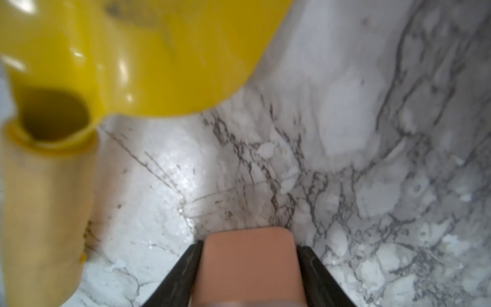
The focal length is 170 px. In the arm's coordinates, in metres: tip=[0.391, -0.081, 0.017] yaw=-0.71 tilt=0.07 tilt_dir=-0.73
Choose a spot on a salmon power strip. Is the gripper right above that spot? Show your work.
Salmon power strip: at (249, 268)
Where the gripper would land: (247, 246)
Gap right in the picture: about 0.000 m
Gap up in the picture: about 0.009 m (measured in the arm's xy plane; from this camera angle, the point appears below the landing spot)
Picture right, in the arm's axes = (cos(yaw), sin(yaw)) = (cos(-0.71), sin(-0.71)) = (0.758, -0.652)
Picture up, in the arm's axes = (-sin(yaw), cos(yaw)) = (0.652, 0.758)
Move = gap right * picture right + gap up * picture up = 0.000 * (0.758, -0.652) + 0.009 * (0.652, 0.758) = (0.006, 0.007) m
Target = tip + move = (0.391, -0.081) + (0.006, 0.007) = (0.397, -0.074) m
Distance to move = sqrt(0.006^2 + 0.007^2) = 0.009 m
Lined up (within 0.02 m)? 0.009 < 0.02, so yes
